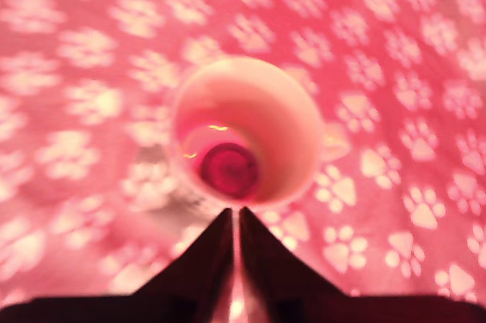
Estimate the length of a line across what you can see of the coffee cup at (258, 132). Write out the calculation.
Actual size ≈ 8.1 cm
Edges: (169, 132), (323, 132)
Apparent size = 323 - 169 = 154 px
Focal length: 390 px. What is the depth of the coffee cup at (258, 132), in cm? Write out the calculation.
Depth = focal length × actual size / apparent size = 390 × 8.1 / 154 = 20.5 cm
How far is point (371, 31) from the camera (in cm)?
33.6
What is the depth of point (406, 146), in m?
0.30
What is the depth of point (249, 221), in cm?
11.5
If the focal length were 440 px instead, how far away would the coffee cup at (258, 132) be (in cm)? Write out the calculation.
Depth = focal length × actual size / apparent size = 440 × 8.1 / 154 = 23.1 cm
